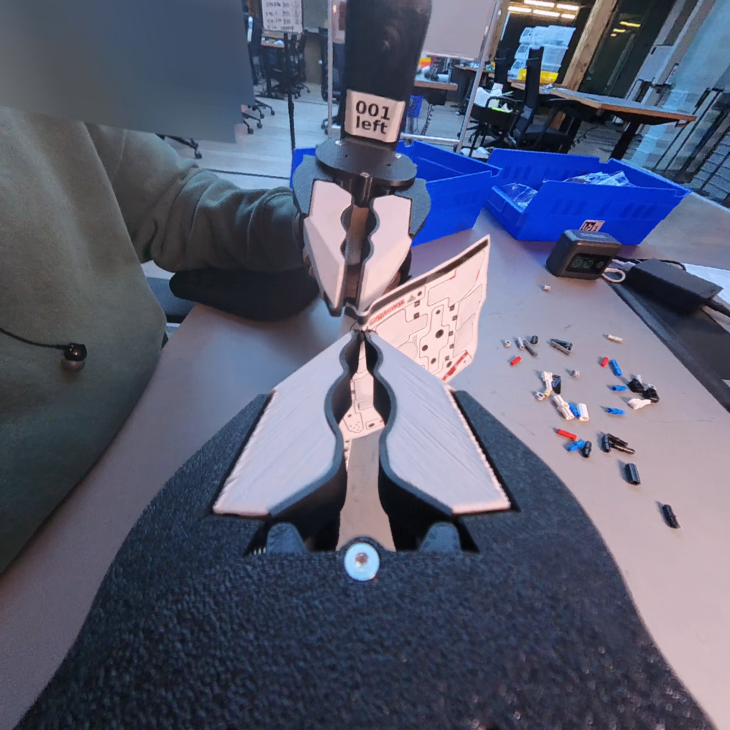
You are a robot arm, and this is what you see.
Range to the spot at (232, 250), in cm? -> I'd estimate 35.4 cm.
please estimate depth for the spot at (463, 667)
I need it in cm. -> It's 4.1 cm away.
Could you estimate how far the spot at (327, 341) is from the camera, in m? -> Its depth is about 0.334 m.
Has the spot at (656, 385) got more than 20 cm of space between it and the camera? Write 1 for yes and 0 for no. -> 1
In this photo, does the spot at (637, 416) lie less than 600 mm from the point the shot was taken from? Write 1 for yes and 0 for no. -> 1
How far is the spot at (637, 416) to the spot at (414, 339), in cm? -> I get 28.2 cm.
